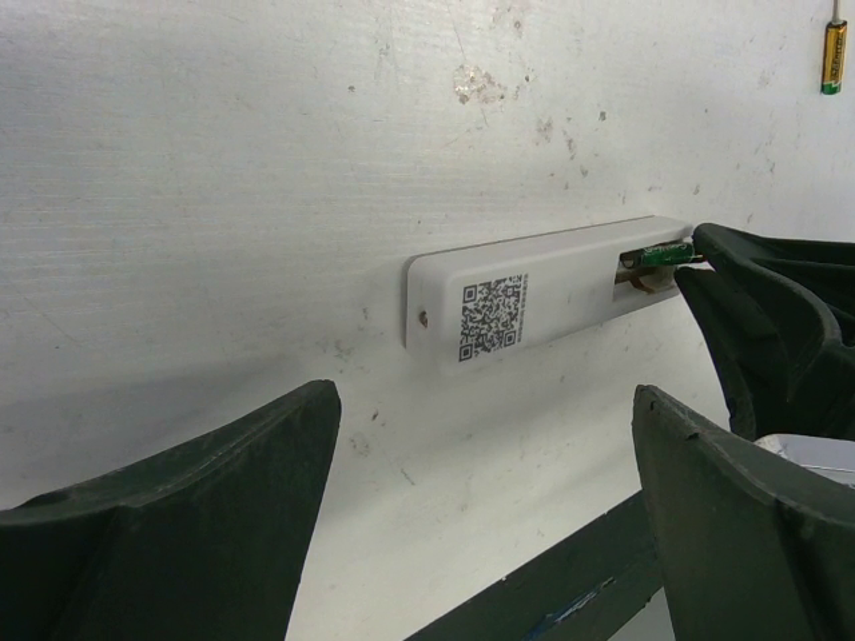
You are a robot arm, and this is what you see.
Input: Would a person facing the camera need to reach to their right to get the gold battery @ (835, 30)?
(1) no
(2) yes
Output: 1
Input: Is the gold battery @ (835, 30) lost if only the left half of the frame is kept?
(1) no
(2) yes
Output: 2
